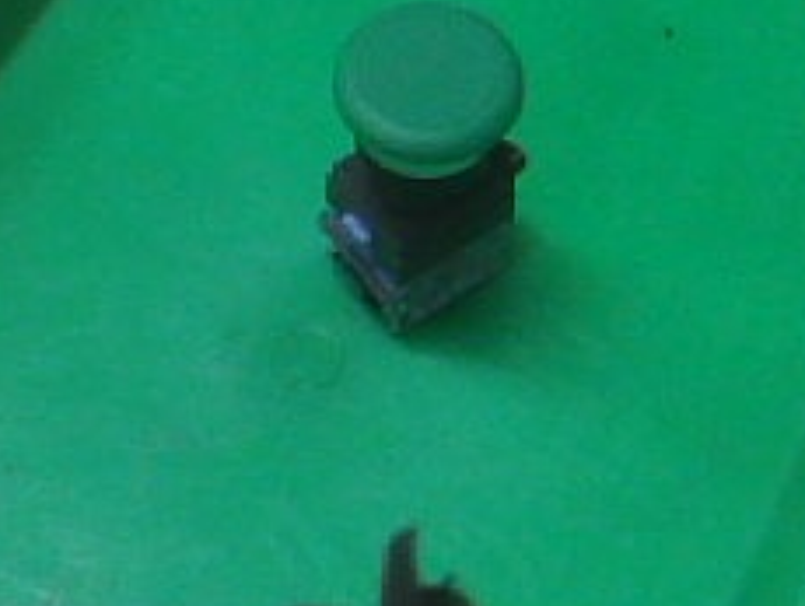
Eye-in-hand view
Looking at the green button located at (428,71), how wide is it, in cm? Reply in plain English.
Width-wise, the green button located at (428,71) comes in at 3.6 centimeters.

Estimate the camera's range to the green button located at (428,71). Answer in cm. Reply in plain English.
The green button located at (428,71) is at a depth of 33.9 centimeters.

